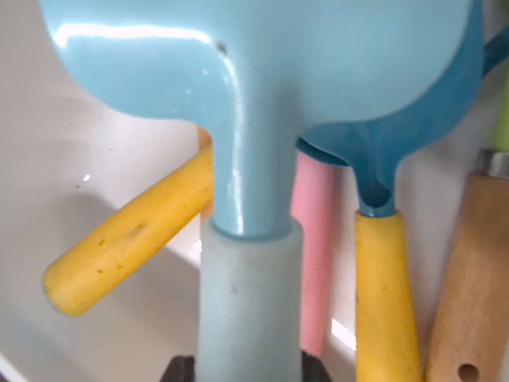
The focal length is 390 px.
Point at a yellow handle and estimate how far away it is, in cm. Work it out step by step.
Position in the image: (389, 370)
Endpoints: (356, 356), (418, 351)
Apparent size = sqrt((418 - 356)^2 + (356 - 351)^2) = 62 px
True size: about 2.1 cm
Depth = focal length * true size / apparent size = 390 * 2.1 / 62 = 13.2 cm
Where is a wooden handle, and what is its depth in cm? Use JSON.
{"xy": [497, 214], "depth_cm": 13.0}
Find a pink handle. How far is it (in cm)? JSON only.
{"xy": [315, 183], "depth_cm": 15.8}
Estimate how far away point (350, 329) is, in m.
0.172
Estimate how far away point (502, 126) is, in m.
0.133
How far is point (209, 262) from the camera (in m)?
0.064
